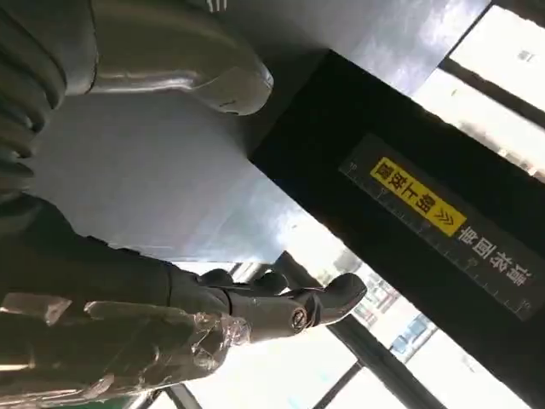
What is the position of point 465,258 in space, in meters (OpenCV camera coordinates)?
(0.166, 0.047, 0.314)

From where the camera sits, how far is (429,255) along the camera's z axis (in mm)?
326

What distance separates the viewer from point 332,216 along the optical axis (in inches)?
14.51

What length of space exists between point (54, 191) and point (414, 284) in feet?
0.97

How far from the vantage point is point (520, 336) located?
29.0 centimetres

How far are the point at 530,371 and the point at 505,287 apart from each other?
0.07 meters

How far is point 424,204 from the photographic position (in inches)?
13.11

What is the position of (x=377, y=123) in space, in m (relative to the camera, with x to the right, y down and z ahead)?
(0.103, -0.080, 0.360)

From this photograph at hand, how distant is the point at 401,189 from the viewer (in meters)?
0.34

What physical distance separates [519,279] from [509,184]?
0.257 ft

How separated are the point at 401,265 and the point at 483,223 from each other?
77 mm

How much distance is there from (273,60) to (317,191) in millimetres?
133

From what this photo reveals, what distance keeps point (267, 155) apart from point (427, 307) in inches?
8.59

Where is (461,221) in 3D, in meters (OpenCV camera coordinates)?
(0.165, 0.014, 0.318)

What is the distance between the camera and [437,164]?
1.091 ft

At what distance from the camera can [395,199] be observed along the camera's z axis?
0.34 m

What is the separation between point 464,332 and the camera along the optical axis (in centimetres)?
30.8

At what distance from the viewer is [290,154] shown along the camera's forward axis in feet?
1.29
